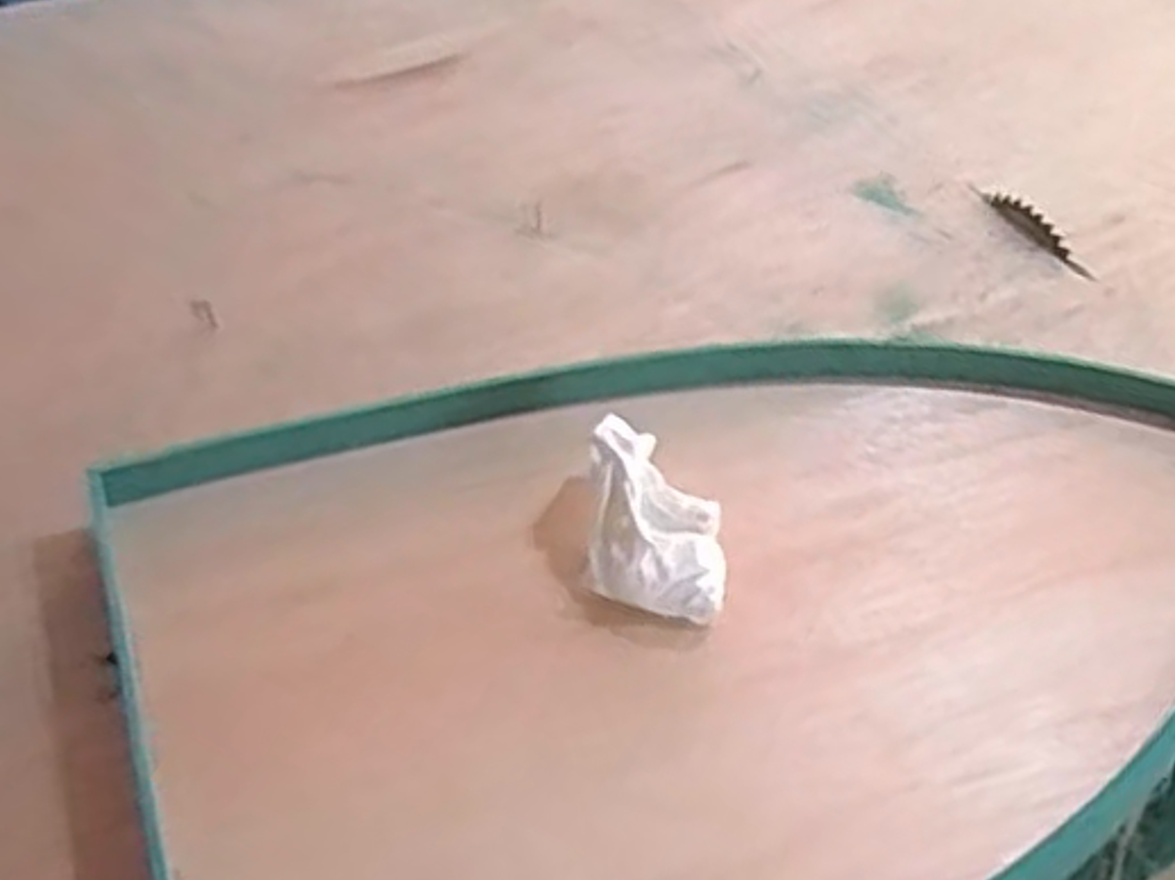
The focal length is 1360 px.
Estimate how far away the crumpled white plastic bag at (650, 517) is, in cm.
88.0
